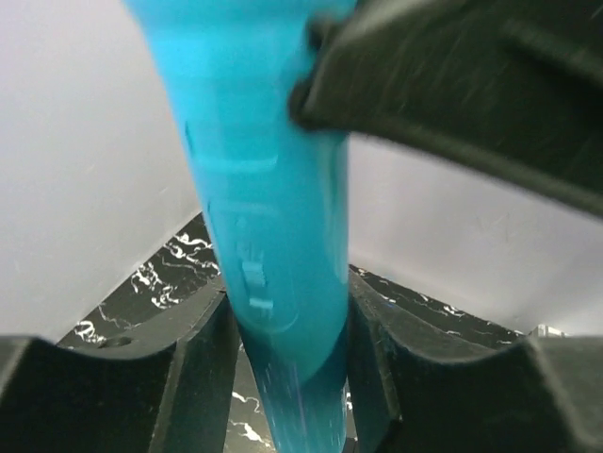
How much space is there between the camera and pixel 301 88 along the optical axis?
0.185 ft

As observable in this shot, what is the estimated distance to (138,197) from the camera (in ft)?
2.167

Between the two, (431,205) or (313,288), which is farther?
(431,205)

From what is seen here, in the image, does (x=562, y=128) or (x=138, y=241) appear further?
(x=138, y=241)

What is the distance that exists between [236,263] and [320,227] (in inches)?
0.87

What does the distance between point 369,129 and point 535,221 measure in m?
0.654

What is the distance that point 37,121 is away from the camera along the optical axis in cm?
44.7

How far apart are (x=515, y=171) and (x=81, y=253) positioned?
0.641 m

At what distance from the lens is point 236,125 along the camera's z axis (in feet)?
0.203

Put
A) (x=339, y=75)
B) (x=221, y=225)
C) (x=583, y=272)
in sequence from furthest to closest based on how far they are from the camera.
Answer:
(x=583, y=272)
(x=221, y=225)
(x=339, y=75)

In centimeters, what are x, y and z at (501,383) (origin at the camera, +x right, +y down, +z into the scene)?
(2.3, 1.7, 4.0)

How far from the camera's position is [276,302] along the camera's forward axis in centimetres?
9.1

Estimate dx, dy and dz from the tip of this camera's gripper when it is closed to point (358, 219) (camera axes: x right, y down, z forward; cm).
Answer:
(13.1, -3.9, 59.5)

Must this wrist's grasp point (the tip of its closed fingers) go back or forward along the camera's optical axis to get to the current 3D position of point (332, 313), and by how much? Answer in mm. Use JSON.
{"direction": "back", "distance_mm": 50}

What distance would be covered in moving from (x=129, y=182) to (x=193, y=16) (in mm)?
635

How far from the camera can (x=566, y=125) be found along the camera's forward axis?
0.074 m

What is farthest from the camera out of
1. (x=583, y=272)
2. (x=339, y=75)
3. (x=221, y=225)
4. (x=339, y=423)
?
(x=583, y=272)

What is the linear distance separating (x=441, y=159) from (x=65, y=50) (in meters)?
0.529

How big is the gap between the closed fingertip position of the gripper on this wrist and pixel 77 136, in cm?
48.5

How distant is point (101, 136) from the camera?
0.540 metres

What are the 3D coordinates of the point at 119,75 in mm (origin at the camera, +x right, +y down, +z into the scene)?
(-254, -222, 530)

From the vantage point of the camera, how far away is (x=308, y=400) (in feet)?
0.393

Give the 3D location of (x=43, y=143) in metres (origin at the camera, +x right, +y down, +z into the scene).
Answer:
(-0.319, -0.109, 0.464)

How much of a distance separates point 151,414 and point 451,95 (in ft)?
0.240

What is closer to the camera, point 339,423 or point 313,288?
point 313,288

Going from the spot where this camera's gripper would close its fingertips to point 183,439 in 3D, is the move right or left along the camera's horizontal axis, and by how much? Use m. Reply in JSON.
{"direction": "left", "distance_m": 0.021}

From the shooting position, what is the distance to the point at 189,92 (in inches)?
2.42
